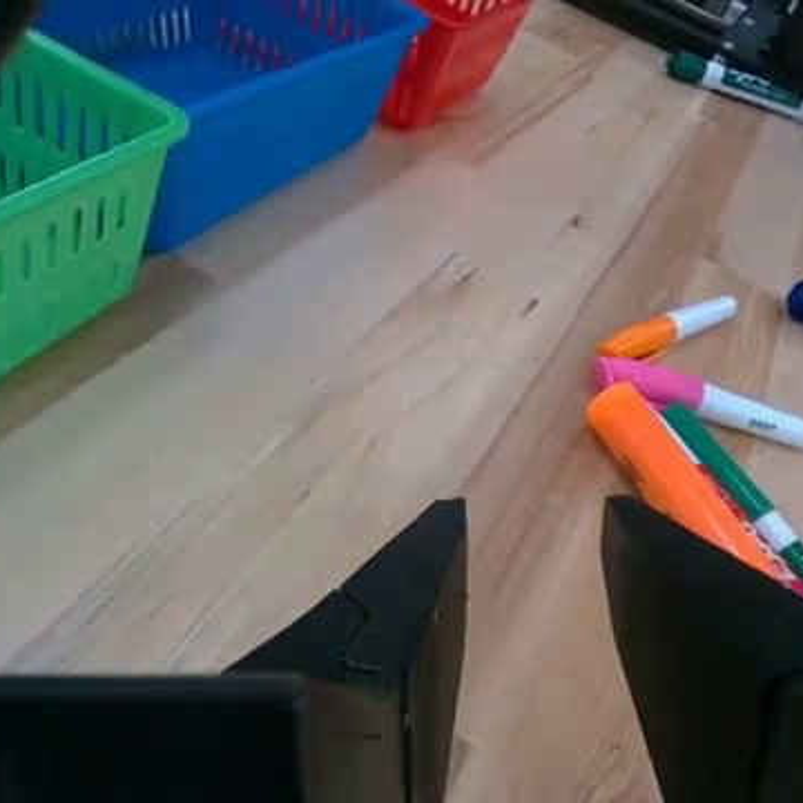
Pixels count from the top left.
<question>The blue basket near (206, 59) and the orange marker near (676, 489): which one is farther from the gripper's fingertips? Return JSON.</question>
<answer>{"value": "blue basket"}</answer>
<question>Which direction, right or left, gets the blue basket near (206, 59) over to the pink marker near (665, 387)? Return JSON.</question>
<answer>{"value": "right"}</answer>
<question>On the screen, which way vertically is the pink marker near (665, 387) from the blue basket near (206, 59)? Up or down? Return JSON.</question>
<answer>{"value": "down"}</answer>
